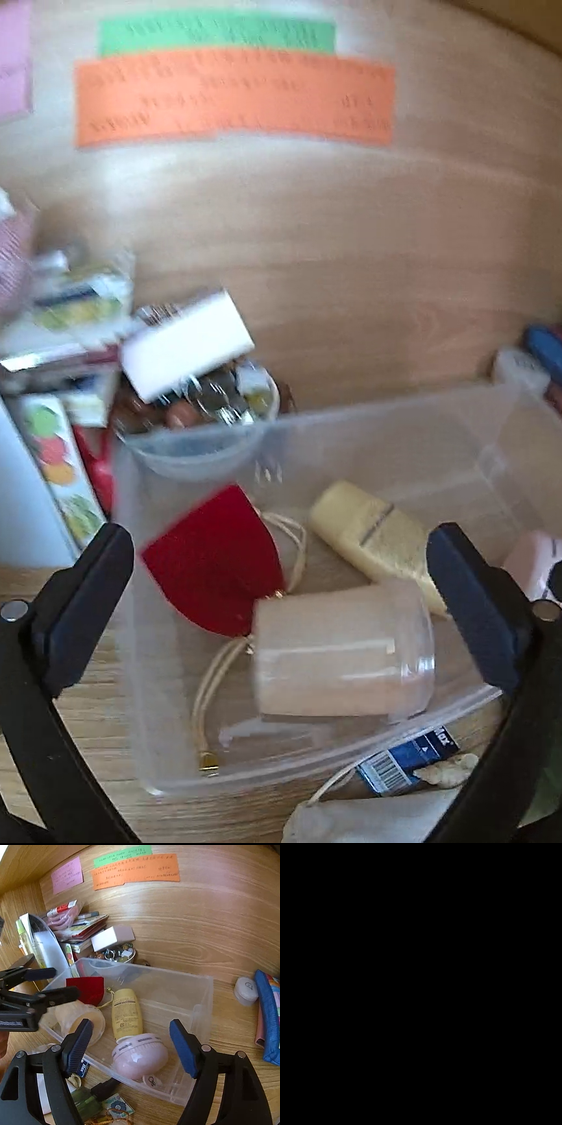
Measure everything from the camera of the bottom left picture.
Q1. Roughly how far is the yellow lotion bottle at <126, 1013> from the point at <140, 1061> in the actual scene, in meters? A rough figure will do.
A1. around 0.09m

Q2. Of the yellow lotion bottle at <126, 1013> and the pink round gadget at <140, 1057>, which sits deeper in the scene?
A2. the yellow lotion bottle

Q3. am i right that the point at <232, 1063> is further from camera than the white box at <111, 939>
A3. no

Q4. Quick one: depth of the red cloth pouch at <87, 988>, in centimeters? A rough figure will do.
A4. around 24cm

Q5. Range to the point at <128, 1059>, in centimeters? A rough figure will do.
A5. around 11cm

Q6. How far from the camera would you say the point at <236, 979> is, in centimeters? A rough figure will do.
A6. around 25cm

